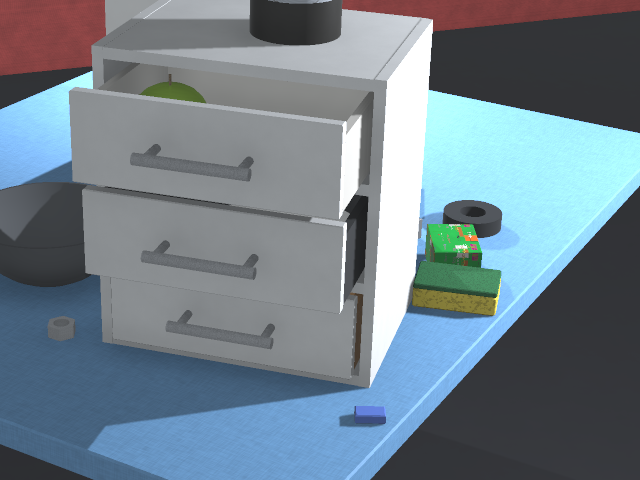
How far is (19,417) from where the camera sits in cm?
126.4

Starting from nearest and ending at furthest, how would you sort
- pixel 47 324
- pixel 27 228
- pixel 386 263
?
pixel 386 263
pixel 47 324
pixel 27 228

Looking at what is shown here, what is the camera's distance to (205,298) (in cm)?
132.7

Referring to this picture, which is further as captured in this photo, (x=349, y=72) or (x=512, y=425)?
(x=512, y=425)

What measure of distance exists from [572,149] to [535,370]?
3.675 ft

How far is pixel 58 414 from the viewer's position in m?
1.271

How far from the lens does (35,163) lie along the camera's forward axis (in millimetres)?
1817

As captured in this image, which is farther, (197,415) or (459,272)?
(459,272)

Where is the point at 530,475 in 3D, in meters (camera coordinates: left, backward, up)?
(-0.399, -2.611, -0.446)

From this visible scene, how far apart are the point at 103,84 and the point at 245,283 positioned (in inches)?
8.78

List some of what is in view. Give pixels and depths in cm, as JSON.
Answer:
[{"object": "sponge", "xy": [456, 288], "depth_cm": 146.8}, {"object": "block", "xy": [370, 414], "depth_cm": 127.1}]

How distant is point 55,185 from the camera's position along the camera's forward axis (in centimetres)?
158.3

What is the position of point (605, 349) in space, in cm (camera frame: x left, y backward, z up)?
(-63.4, -306.2, -24.3)

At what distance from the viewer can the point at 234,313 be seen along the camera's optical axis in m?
1.325

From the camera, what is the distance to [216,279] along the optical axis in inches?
49.14

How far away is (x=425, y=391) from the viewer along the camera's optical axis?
132.9 centimetres

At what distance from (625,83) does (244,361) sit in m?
3.664

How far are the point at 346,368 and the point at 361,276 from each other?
3.56 inches
